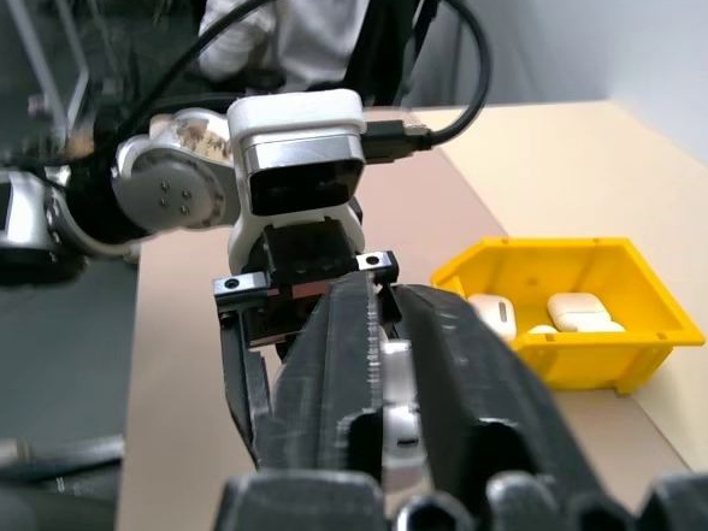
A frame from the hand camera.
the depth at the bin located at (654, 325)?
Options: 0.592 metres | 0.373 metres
0.373 metres
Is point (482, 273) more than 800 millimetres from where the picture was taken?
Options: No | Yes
No
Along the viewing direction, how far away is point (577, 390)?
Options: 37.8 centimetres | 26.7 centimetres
37.8 centimetres
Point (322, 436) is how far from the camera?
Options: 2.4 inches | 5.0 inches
2.4 inches
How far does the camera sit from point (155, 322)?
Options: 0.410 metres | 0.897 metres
0.410 metres
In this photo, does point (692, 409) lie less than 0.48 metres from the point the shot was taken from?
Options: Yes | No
Yes
